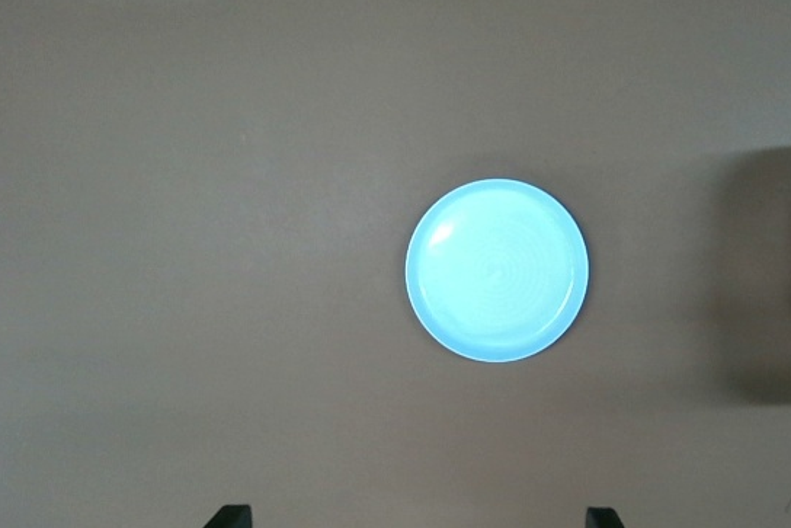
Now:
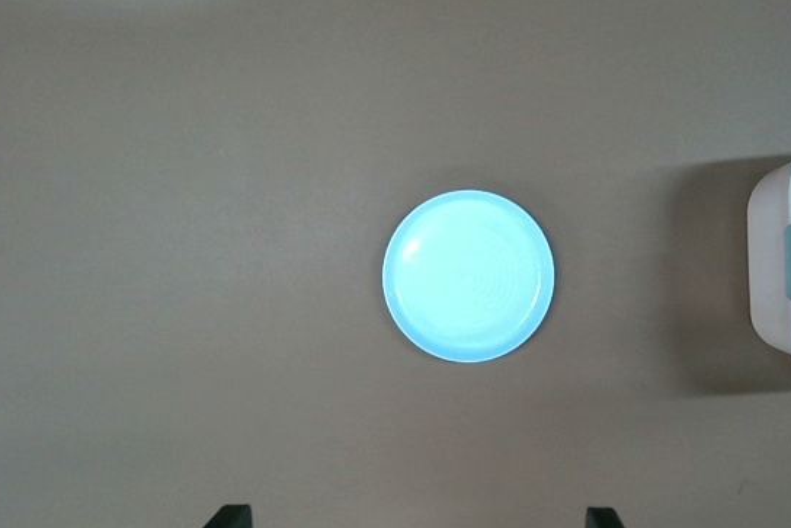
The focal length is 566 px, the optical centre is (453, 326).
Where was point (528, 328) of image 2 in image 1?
[559, 327]
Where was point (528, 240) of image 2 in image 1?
[561, 233]
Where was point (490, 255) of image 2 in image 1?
[520, 248]
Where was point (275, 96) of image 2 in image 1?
[298, 79]
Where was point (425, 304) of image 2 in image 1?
[450, 300]
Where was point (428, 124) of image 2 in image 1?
[456, 108]
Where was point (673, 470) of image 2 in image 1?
[714, 484]
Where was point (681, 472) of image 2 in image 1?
[722, 486]
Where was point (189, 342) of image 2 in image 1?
[211, 333]
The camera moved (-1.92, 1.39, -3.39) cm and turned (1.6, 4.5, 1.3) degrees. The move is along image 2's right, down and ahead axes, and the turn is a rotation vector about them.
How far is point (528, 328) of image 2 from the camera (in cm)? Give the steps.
In image 1: (559, 327)
Lens distortion: small
Corrected for the turn = (559, 327) rotated by (-1.6, -4.5, -1.3) degrees = (514, 341)
Shift in x = 514 - 528 = -14 px
Pixels from centre = 514 - 453 = 61 px
Depth = (focal length · move right - pixels from centre · move ahead) / shift = (566 · (-1.92) - 61 · (-3.39)) / (-14) = (-1086.72 - (-206.79)) / (-14) = -879.93 / (-14) = 62.9 cm
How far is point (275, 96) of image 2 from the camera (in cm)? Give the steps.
In image 1: (298, 79)
Lens distortion: small
Corrected for the turn = (298, 79) rotated by (-1.6, -4.5, -1.3) degrees = (246, 96)
Shift in x = 246 - 275 = -29 px
Pixels from centre = 246 - 453 = -207 px
Depth = (focal length · move right - pixels from centre · move ahead) / shift = (566 · (-1.92) - (-207) · (-3.39)) / (-29) = (-1086.72 - 701.73) / (-29) = -1788.45 / (-29) = 61.7 cm
